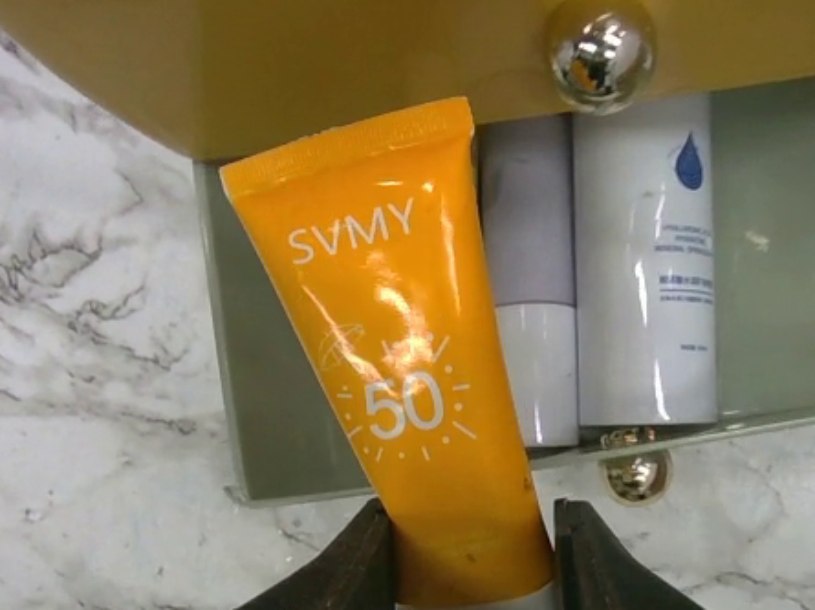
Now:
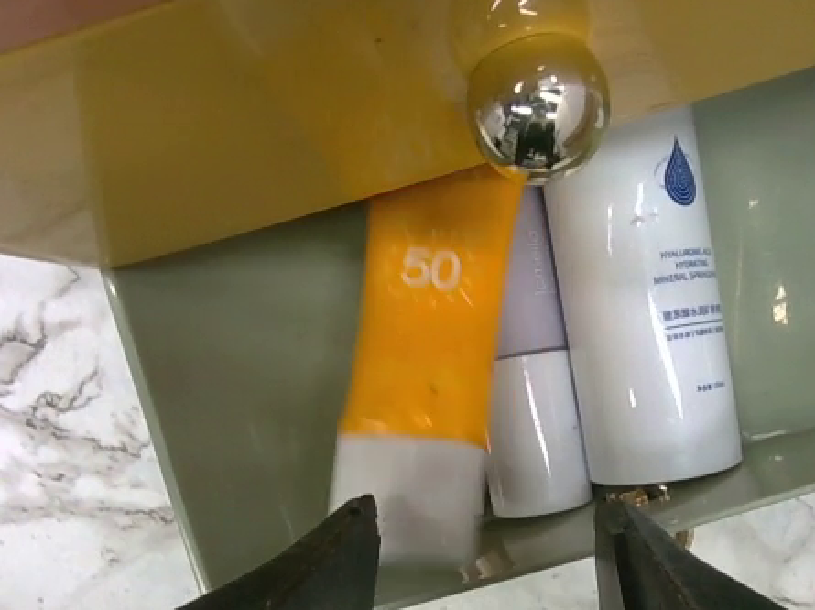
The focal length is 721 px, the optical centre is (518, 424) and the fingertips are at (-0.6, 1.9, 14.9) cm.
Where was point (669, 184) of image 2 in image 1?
[680, 168]
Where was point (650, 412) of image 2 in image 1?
[639, 362]
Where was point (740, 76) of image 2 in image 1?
[755, 68]
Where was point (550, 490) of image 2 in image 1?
[541, 429]
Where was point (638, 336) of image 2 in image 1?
[635, 292]
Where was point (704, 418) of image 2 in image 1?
[684, 374]
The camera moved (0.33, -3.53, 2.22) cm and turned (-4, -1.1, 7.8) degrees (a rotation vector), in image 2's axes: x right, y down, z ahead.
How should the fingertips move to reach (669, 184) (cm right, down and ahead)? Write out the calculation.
Match in image 1: (680, 168)
Lens distortion: small
Without the rotation = (680, 168) rotated by (4, 1.1, -7.8) degrees = (658, 87)
Shift in y = 87 - 184 = -97 px
Pixels from centre = 87 - 424 = -337 px
Depth = (focal length * move down - pixels from centre * move ahead) / shift = (721 * (-3.53) - (-337) * 2.22) / (-97) = (-2545.13 - (-748.14)) / (-97) = -1796.99 / (-97) = 18.5 cm
Right of the camera = (x - centre x) * depth / focal length = (669 - 518) * 18.5 / 721 = 3.9 cm
Down from the camera = (y - centre y) * depth / focal length = (184 - 424) * 18.5 / 721 = -6.2 cm
From the fingertips = (right, down, depth) - fingertips = (3.9, -6.2, 18.5) - (-0.6, 1.9, 14.9) = (4.5, -8.1, 3.6) cm
Would closing now pinch that exact spot? no
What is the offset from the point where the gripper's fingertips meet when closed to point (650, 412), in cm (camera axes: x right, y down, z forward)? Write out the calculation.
Match in image 1: (639, 362)
Lens distortion: small
Without the rotation = (639, 362) rotated by (4, 1.1, -7.8) degrees = (641, 294)
Shift in y = 294 - 412 = -118 px
Pixels from centre = 294 - 424 = -130 px
Depth = (focal length * move down - pixels from centre * move ahead) / shift = (721 * (-3.53) - (-130) * 2.22) / (-118) = (-2545.13 - (-288.6)) / (-118) = -2256.53 / (-118) = 19.1 cm
Right of the camera = (x - centre x) * depth / focal length = (650 - 518) * 19.1 / 721 = 3.5 cm
Down from the camera = (y - centre y) * depth / focal length = (412 - 424) * 19.1 / 721 = -0.3 cm
From the fingertips = (right, down, depth) - fingertips = (3.5, -0.3, 19.1) - (-0.6, 1.9, 14.9) = (4.1, -2.2, 4.2) cm
Would closing now pinch that exact spot? no
